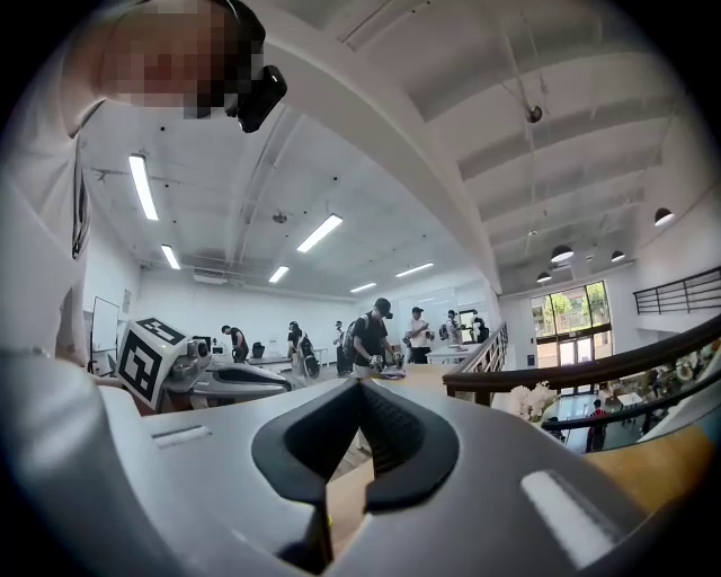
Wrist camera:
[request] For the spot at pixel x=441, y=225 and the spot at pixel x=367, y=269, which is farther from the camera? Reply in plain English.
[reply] Comparing the spot at pixel x=367, y=269 and the spot at pixel x=441, y=225, the more distant object is the spot at pixel x=367, y=269.
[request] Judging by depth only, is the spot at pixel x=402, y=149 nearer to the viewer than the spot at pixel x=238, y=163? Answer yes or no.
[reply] yes
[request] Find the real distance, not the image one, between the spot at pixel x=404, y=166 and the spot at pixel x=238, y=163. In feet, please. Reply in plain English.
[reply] distance from the spot at pixel x=404, y=166 to the spot at pixel x=238, y=163 is roughly 7.9 feet
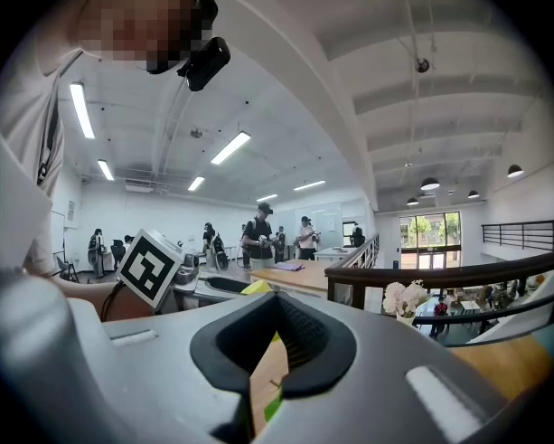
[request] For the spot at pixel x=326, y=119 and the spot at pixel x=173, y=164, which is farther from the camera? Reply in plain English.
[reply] Comparing the spot at pixel x=173, y=164 and the spot at pixel x=326, y=119, the more distant object is the spot at pixel x=173, y=164.
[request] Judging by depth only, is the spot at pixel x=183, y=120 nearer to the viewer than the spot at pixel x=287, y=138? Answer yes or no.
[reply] yes
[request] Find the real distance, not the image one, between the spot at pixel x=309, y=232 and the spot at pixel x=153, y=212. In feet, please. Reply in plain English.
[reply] distance from the spot at pixel x=309, y=232 to the spot at pixel x=153, y=212 is roughly 17.7 feet
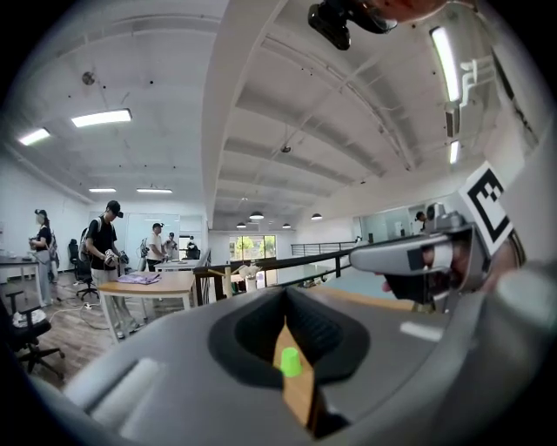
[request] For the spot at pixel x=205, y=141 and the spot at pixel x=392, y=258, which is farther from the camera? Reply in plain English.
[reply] Comparing the spot at pixel x=392, y=258 and the spot at pixel x=205, y=141, the more distant object is the spot at pixel x=205, y=141.
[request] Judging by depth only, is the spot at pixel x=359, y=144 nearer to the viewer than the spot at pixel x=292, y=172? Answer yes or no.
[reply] yes
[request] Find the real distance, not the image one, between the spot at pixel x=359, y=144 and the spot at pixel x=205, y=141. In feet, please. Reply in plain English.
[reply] distance from the spot at pixel x=359, y=144 to the spot at pixel x=205, y=141 is roughly 12.7 feet
